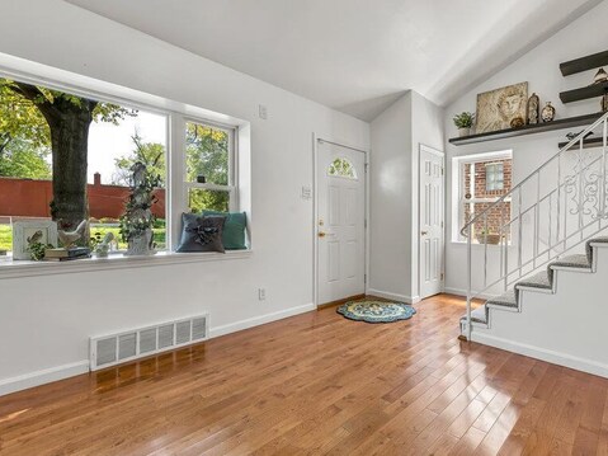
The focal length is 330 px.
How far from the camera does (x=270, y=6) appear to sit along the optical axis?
9.29 feet

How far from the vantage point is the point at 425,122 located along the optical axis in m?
4.39

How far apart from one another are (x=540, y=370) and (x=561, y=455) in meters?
1.02

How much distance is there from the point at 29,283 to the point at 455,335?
3430 millimetres

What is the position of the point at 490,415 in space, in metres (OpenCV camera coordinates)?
(1.09, 1.10, 1.79)

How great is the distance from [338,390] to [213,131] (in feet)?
9.19

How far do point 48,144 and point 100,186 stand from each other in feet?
1.45

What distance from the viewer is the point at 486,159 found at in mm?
4378

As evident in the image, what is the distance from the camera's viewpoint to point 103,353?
2.72 metres

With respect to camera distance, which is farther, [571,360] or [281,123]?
[281,123]

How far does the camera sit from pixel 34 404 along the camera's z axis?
2.26m

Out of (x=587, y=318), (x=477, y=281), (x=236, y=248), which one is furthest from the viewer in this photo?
(x=477, y=281)

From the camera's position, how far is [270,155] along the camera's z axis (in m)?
3.73

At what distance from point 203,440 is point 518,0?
15.6 feet

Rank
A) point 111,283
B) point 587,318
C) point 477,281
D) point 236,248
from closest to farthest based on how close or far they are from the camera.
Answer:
point 587,318, point 111,283, point 236,248, point 477,281

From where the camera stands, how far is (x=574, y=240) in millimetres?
3470

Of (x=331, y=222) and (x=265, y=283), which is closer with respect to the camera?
(x=265, y=283)

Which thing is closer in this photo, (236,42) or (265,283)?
(236,42)

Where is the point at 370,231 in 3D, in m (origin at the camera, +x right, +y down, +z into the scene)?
(1.00, 0.06, 4.74)

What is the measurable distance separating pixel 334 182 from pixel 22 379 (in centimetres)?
342

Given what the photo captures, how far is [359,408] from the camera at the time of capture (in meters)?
1.97

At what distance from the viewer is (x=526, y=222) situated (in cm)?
390

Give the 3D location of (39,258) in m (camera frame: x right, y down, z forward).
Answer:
(-1.85, 0.22, 2.59)
